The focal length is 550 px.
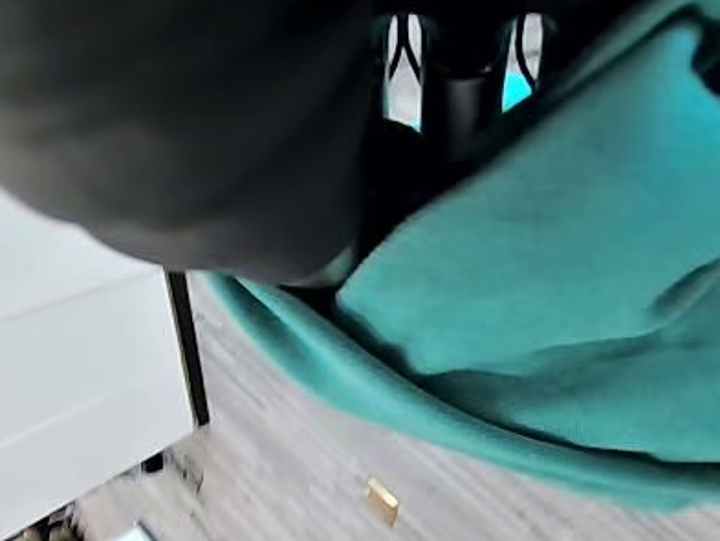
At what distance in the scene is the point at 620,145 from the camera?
0.085 m

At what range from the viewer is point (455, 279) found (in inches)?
3.53

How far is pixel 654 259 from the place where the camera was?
8.6 centimetres

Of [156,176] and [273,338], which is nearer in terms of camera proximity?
[156,176]

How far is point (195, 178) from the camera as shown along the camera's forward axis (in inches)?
2.58

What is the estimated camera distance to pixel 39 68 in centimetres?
5.4

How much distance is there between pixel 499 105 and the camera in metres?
0.092

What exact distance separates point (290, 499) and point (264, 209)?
1.368 m

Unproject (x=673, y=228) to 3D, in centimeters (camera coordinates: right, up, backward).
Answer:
(5.0, 0.7, -8.5)

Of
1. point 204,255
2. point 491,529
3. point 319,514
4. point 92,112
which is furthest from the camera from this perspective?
point 319,514

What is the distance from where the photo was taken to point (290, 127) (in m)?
0.065

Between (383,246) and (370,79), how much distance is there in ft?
0.093

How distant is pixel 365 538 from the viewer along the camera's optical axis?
1.136 m

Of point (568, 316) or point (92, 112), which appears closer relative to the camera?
point (92, 112)

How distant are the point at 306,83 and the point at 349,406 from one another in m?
0.053

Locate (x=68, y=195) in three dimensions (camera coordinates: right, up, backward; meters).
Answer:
(-0.033, 0.008, -0.068)

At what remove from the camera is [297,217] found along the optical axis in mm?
76

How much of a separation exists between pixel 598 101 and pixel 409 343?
4.8 centimetres

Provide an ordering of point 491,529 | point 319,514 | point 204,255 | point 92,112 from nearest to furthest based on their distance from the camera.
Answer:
1. point 92,112
2. point 204,255
3. point 491,529
4. point 319,514

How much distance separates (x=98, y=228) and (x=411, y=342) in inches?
1.92

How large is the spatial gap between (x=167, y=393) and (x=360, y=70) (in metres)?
1.398

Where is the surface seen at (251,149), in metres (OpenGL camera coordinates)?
(-0.012, 0.013, -0.065)

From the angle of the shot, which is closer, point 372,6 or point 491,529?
point 372,6
